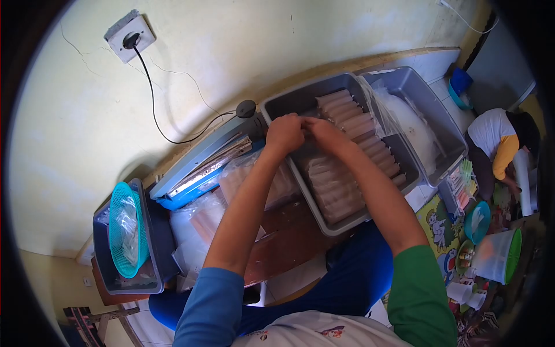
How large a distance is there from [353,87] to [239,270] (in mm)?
574

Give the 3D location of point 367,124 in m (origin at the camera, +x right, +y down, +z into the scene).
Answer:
(0.242, -0.155, 0.433)

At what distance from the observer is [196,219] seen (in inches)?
19.83

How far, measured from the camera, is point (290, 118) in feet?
1.248

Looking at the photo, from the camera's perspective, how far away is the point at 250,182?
327 millimetres

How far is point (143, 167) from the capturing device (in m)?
0.481

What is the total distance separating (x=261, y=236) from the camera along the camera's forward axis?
470 millimetres

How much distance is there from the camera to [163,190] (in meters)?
0.441

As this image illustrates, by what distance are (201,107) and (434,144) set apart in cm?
80.2

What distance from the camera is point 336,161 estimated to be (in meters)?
0.442

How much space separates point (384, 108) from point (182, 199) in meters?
0.655

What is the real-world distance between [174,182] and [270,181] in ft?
0.986

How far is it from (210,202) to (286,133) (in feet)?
1.062

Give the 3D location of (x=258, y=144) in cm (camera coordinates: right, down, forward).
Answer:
(-5.8, -9.5, 46.2)

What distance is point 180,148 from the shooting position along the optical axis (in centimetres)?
53.0

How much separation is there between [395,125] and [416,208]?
1.935 ft

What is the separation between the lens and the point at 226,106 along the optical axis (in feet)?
1.617

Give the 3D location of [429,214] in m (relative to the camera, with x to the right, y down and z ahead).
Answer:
(0.789, 0.182, 0.676)
